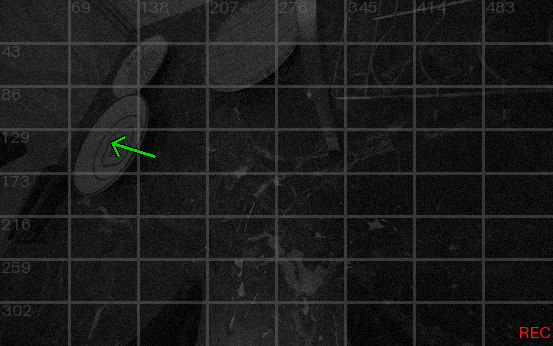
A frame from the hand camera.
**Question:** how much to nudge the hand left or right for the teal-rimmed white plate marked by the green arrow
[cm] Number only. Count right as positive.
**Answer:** -31.0

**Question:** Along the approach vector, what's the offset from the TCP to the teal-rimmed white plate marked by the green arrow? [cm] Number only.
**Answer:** 31.8

